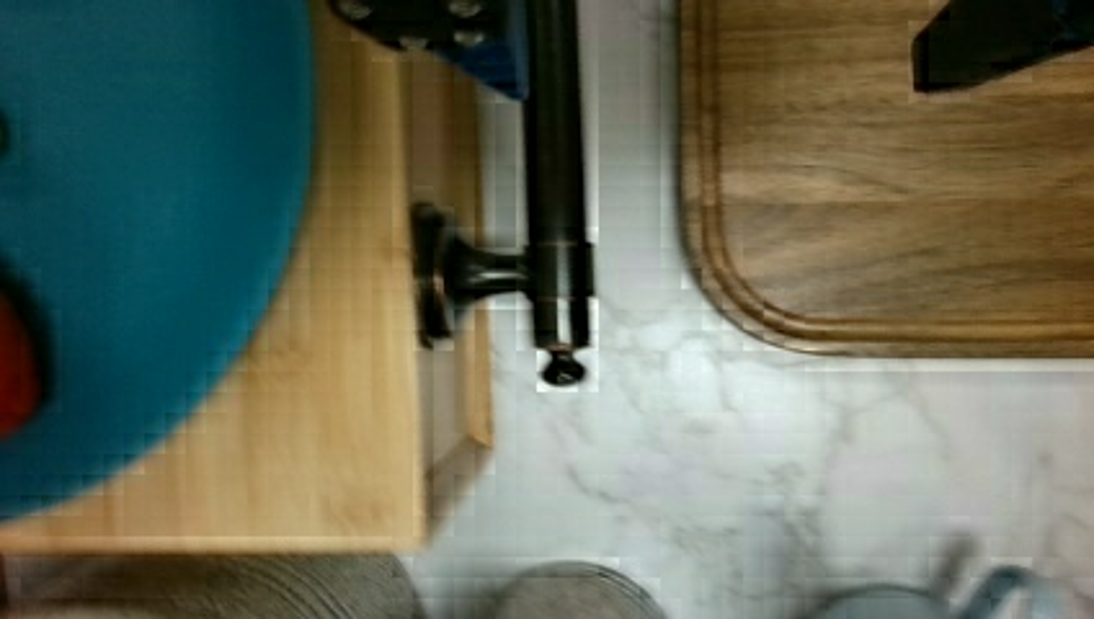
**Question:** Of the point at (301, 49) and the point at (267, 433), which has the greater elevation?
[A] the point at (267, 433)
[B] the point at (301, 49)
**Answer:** B

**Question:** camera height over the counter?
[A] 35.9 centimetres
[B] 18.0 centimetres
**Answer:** A

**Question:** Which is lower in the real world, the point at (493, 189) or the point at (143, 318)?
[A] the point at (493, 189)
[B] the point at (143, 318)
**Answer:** A

